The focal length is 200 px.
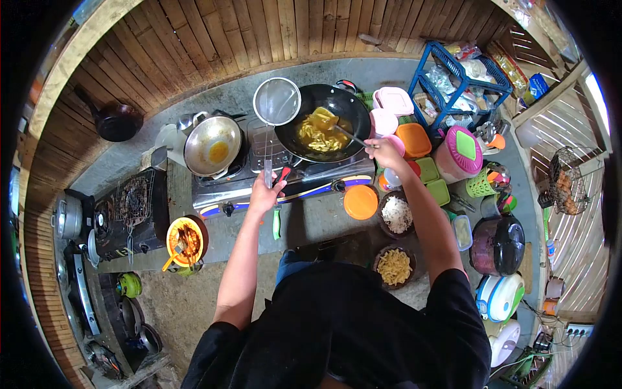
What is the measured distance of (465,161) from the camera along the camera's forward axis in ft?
1.995

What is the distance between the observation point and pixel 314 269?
58.6cm

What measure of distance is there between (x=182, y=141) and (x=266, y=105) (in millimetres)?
384

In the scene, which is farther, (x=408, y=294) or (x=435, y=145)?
(x=435, y=145)

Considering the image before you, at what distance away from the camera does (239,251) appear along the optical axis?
0.399 m

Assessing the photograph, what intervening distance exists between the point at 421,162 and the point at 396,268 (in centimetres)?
45.4

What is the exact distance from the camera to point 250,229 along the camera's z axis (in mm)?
428

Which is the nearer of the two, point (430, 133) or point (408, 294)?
point (408, 294)

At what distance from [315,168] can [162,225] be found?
0.700 meters

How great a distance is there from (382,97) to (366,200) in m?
0.483

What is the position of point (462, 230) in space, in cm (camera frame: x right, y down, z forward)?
(69.8, 13.3, 73.8)

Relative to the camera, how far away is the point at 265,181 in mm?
502

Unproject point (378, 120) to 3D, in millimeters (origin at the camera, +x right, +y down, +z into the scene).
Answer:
(263, -331, 729)

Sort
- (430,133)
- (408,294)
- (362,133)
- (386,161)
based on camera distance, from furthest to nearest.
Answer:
(430,133)
(408,294)
(362,133)
(386,161)

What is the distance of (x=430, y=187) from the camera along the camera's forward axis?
723 mm

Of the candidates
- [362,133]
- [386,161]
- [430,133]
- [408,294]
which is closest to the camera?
[386,161]

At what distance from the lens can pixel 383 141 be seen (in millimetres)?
474

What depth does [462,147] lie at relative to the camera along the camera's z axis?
60.5cm

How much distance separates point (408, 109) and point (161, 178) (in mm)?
1205

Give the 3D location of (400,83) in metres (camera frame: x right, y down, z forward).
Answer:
(0.435, -0.595, 0.800)

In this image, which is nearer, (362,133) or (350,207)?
(362,133)

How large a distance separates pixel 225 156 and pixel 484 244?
1.129m

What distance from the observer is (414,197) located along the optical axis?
15.85 inches
